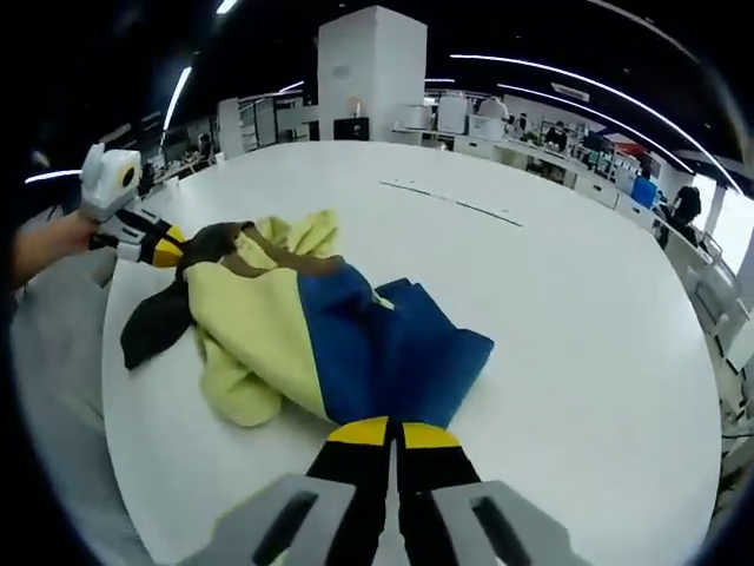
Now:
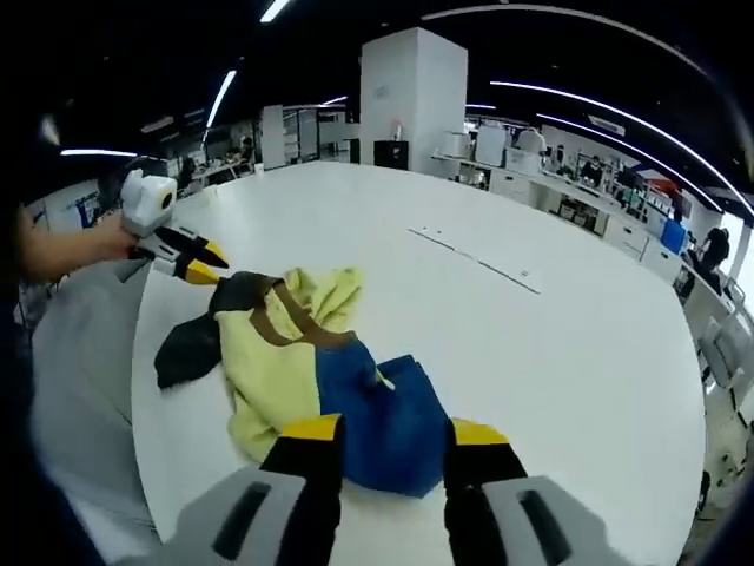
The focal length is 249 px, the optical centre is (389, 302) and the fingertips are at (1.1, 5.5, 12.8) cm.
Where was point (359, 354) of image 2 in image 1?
[351, 279]
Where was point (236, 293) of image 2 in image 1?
[203, 247]
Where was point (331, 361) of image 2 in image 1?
[318, 287]
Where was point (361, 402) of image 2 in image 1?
[354, 327]
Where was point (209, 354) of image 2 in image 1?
[178, 319]
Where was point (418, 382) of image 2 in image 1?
[421, 301]
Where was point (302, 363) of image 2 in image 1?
[282, 288]
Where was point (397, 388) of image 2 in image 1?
[397, 307]
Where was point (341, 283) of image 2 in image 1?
[317, 225]
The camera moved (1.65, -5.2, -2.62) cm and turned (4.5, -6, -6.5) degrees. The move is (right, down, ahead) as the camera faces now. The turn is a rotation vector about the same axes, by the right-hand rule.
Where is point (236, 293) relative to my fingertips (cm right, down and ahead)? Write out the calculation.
In image 1: (203, 247)
Lens distortion: too large to triangulate
Depth ~ 25.2 cm
Right of the camera ~ -17.9 cm
Down from the camera ~ -1.1 cm
From the fingertips = (right, down, depth) - fingertips = (-17.9, -1.1, 25.2) - (1.1, 5.5, 12.8) = (-19.0, -6.6, 12.4) cm
If I closed now, would that point be between the fingertips? no
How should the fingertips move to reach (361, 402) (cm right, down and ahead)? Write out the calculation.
In image 1: (354, 327)
Lens distortion: too large to triangulate
Depth ~ 17.5 cm
Right of the camera ~ -2.1 cm
Down from the camera ~ 7.5 cm
From the fingertips = (right, down, depth) - fingertips = (-2.1, 7.5, 17.5) - (1.1, 5.5, 12.8) = (-3.2, 2.0, 4.7) cm
If I closed now, would that point be between the fingertips? no
